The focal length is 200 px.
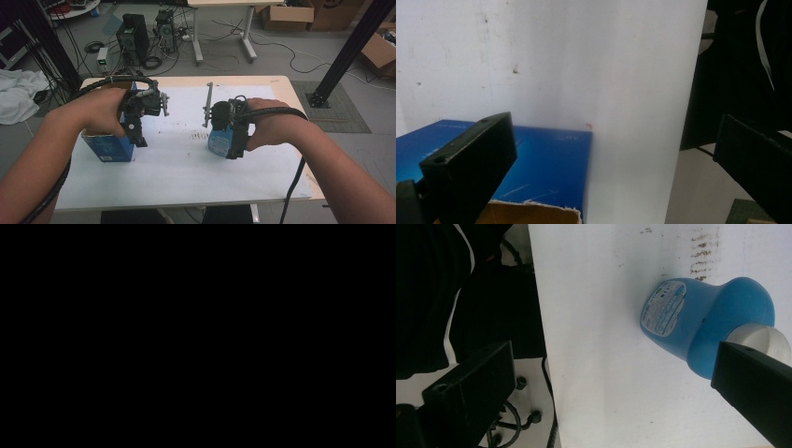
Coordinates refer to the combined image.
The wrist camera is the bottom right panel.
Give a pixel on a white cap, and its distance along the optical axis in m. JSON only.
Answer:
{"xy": [765, 338], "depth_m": 0.135}

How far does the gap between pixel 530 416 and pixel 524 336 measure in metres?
0.804

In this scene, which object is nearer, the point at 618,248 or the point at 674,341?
the point at 674,341

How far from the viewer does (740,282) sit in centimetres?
16.7

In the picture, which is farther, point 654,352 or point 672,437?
point 672,437

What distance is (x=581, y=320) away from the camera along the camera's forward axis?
1.000 ft

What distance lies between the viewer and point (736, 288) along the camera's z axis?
16.6 centimetres

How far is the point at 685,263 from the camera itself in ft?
0.941

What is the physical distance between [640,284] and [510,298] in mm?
254

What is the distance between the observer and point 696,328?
17.7 cm

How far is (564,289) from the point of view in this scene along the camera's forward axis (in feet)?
0.959

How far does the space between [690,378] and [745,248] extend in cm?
20.9

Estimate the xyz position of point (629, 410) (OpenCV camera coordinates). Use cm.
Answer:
(6.2, 12.7, 34.8)

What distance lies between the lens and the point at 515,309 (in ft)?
1.312

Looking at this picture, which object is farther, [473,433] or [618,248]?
[618,248]

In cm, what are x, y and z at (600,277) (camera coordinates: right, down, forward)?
(1.1, -8.4, 28.9)

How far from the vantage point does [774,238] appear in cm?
28.2

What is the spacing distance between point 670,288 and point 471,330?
0.346 metres
